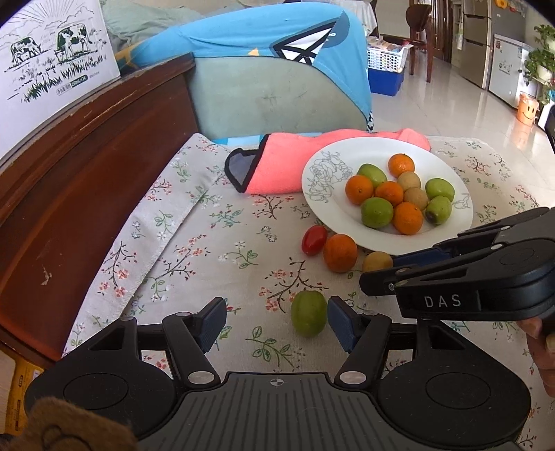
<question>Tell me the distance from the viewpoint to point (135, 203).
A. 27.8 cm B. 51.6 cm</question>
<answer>A. 27.8 cm</answer>
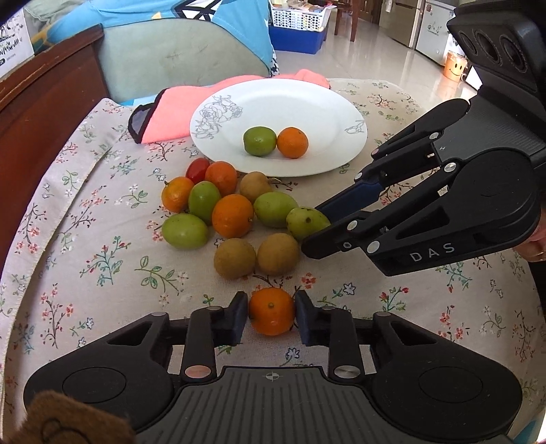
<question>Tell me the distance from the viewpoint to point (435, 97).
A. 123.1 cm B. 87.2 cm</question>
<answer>A. 123.1 cm</answer>
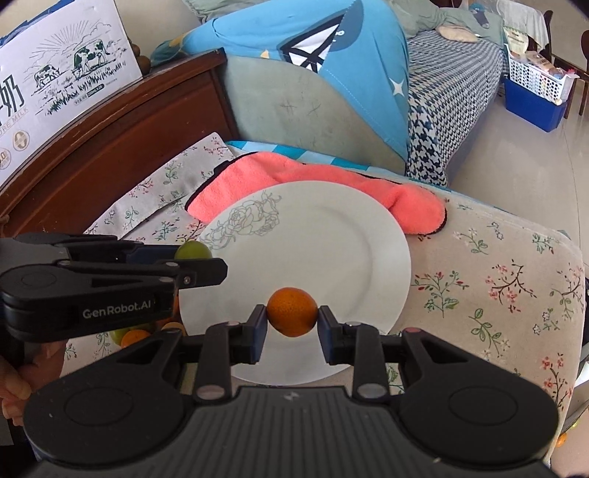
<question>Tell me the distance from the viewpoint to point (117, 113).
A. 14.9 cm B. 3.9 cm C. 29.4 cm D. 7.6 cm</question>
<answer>C. 29.4 cm</answer>
